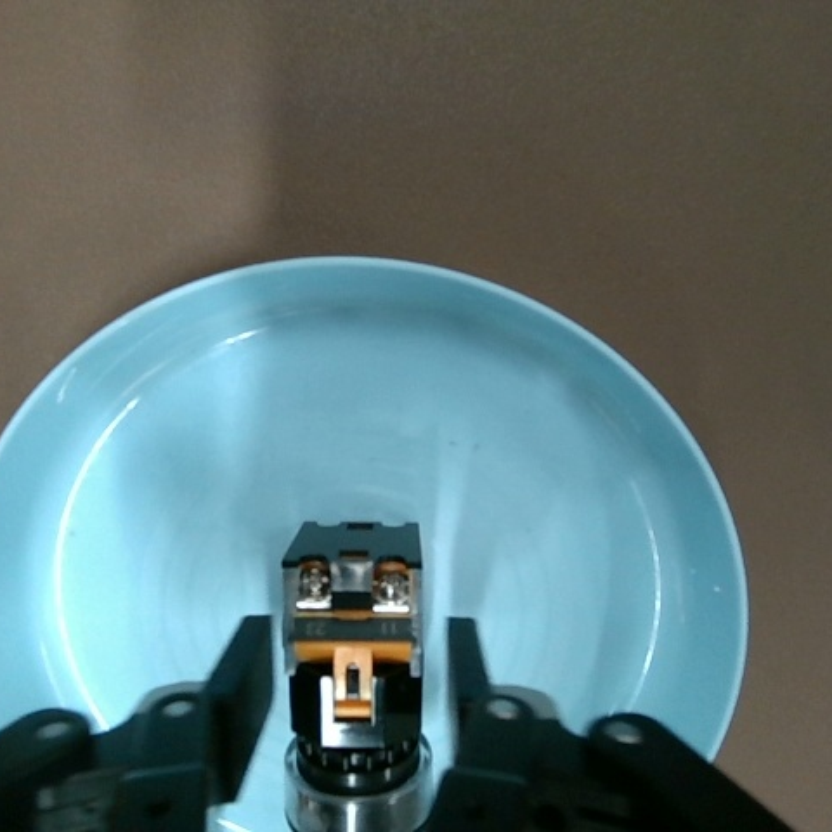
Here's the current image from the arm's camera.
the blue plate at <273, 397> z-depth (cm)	15.5
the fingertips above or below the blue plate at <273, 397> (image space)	below
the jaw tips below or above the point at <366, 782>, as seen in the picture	above
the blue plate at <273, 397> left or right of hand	left
